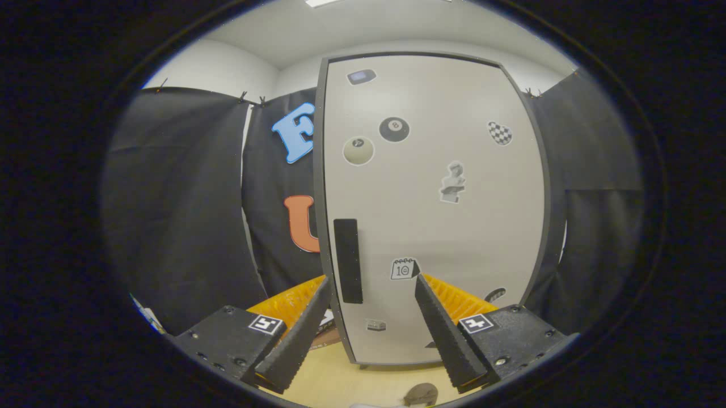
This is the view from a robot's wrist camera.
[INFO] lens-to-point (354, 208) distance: 25.0 cm.
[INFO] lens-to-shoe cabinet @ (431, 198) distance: 23.4 cm.
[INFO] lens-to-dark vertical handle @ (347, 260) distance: 25.9 cm.
